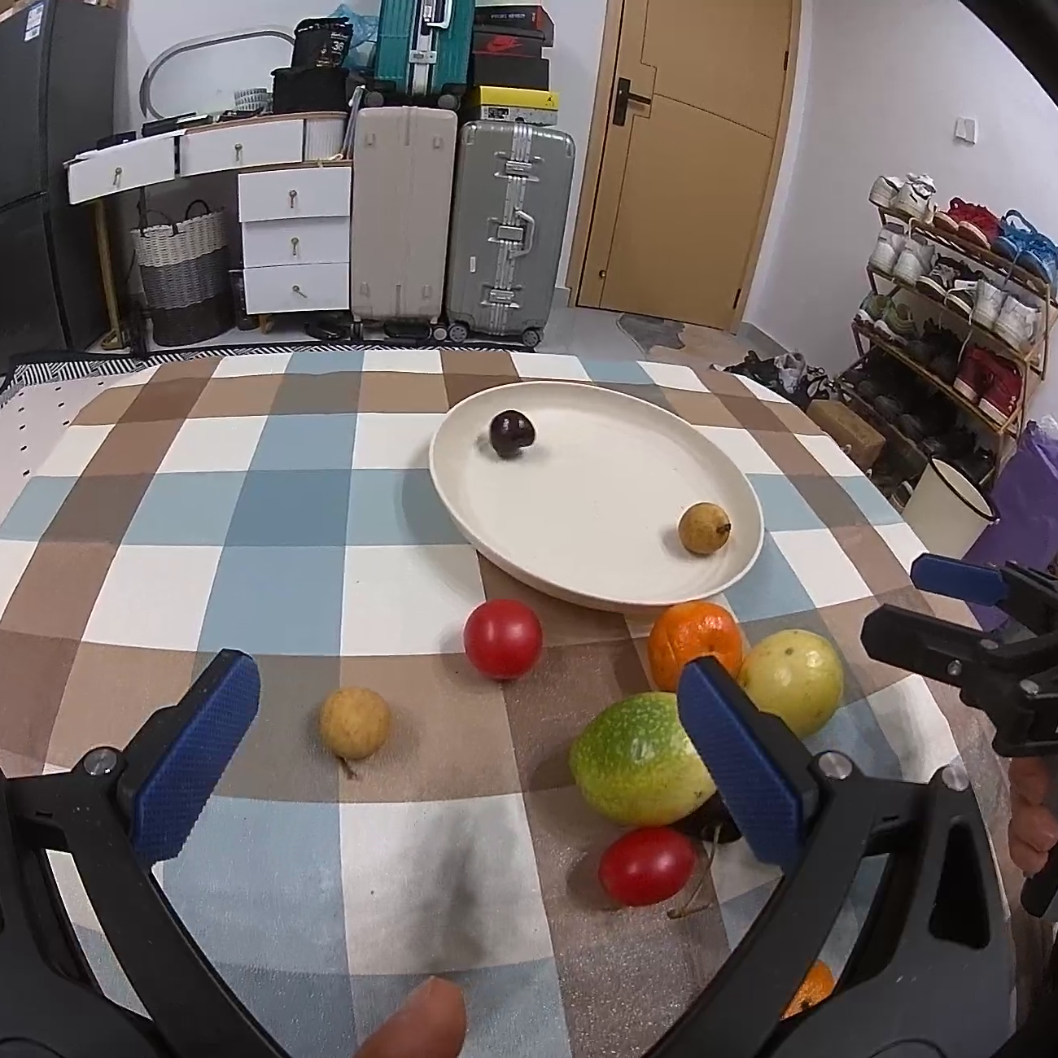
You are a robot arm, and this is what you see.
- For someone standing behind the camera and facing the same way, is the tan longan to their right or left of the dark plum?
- Right.
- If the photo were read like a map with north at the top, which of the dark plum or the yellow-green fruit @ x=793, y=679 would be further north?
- The dark plum.
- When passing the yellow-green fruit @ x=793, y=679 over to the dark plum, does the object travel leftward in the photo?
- Yes.
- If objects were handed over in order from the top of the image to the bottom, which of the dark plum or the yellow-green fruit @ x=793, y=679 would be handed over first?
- The dark plum.
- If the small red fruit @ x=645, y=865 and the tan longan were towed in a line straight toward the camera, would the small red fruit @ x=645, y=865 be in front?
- Yes.
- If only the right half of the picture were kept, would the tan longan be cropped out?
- No.
